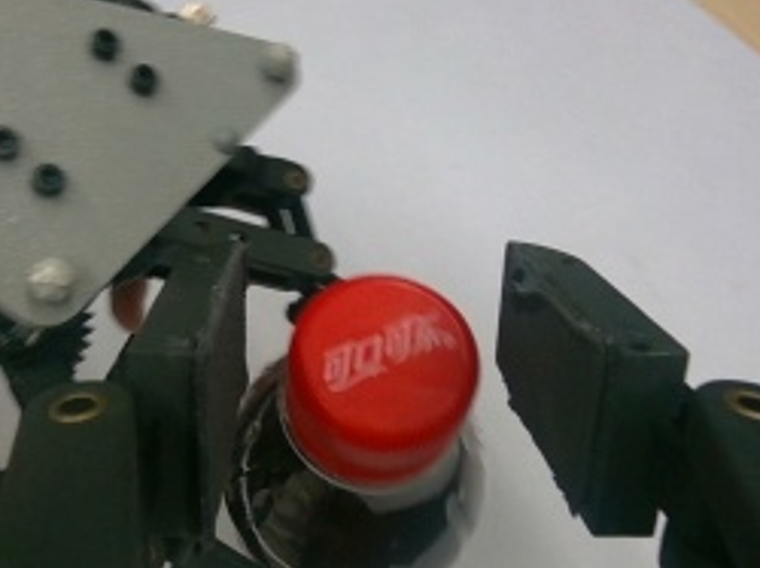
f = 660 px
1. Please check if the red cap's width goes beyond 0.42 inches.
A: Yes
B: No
A
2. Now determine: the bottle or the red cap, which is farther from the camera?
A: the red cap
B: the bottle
B
